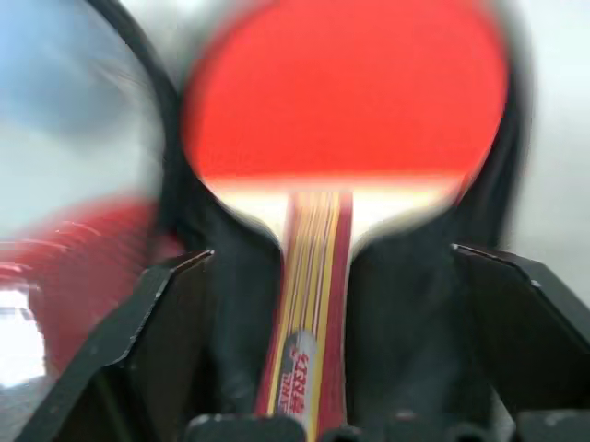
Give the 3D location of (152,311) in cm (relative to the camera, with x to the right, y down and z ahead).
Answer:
(-2.5, 1.7, 6.6)

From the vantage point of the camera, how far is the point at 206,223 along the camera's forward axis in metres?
0.189

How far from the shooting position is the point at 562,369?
0.210 feet

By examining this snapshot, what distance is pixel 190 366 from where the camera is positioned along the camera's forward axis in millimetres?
83

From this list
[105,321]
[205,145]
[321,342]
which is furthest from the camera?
[205,145]

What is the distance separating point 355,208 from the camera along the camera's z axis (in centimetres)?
16.0

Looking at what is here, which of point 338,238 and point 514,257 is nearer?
point 514,257

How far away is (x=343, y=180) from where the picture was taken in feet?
0.550

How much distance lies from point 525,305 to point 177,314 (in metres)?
0.072

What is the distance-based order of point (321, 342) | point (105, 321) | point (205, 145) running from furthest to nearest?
point (205, 145)
point (321, 342)
point (105, 321)

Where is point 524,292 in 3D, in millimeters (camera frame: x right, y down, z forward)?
(48, 15, 74)

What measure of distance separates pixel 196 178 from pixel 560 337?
0.168m

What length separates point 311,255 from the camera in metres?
0.151

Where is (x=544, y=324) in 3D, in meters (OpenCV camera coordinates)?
(0.048, 0.020, 0.069)

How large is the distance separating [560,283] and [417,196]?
8.9cm

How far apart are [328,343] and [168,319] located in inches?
3.18

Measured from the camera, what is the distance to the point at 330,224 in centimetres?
15.6

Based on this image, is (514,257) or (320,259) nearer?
(514,257)

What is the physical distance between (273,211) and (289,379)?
0.073 metres

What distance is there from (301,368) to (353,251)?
0.169 ft

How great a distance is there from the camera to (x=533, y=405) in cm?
7.1

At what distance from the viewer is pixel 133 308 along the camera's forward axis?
0.220 feet
